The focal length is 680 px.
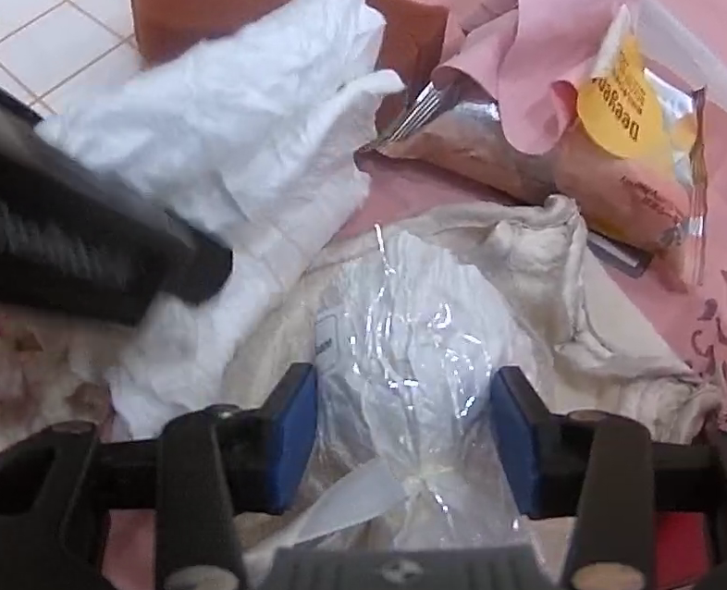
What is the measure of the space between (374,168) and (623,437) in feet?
0.58

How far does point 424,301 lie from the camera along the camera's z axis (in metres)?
0.15

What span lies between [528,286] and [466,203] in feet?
0.13

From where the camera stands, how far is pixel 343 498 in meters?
0.14

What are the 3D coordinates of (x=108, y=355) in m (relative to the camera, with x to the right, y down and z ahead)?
(-0.059, 0.015, 0.153)

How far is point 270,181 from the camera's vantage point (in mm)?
164

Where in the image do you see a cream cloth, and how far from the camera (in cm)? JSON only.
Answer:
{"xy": [547, 245], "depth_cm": 21.4}

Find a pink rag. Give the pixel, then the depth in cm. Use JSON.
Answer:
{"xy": [565, 32], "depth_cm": 20.6}

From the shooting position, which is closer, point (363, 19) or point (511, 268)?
point (363, 19)

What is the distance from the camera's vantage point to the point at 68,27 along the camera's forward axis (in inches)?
10.97

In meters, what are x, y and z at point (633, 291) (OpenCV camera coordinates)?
(0.097, 0.000, 0.238)

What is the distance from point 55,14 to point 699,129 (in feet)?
0.94

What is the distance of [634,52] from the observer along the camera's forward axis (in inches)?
8.74

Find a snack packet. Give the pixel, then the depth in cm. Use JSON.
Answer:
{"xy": [611, 143], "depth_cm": 21.8}

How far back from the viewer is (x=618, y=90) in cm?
21.8

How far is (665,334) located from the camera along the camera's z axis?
230mm

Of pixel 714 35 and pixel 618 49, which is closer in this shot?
pixel 618 49

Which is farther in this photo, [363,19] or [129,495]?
[363,19]

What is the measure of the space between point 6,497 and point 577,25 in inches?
8.13

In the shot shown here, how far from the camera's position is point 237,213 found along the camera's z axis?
164 millimetres
